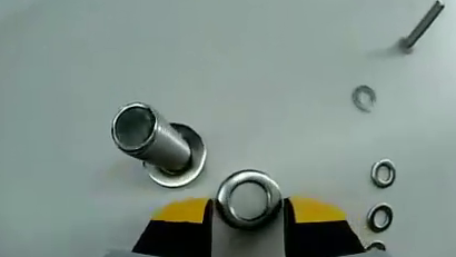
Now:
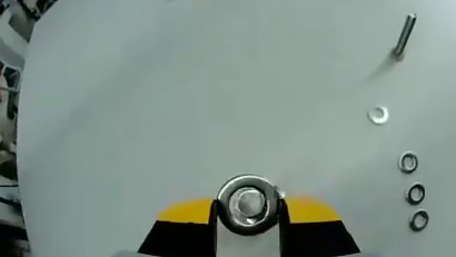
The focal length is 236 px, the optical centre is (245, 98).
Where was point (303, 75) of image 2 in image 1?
[292, 21]
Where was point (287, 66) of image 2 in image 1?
[277, 6]
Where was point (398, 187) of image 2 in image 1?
[363, 196]
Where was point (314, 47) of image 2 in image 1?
[315, 0]
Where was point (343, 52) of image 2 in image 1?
[346, 19]
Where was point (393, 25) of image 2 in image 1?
[409, 20]
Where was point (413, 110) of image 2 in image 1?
[406, 113]
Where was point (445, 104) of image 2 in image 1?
[441, 123]
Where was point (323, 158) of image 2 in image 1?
[281, 122]
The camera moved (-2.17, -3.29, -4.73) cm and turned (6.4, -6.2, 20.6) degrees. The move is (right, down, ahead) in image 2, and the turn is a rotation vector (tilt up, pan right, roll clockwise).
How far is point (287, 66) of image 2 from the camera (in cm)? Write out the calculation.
In image 1: (277, 6)
Lens distortion: too large to triangulate
Estimated depth ≈ 24.8 cm
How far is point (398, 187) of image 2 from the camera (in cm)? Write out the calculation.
In image 1: (363, 196)
Lens distortion: too large to triangulate
Estimated depth ≈ 16.5 cm
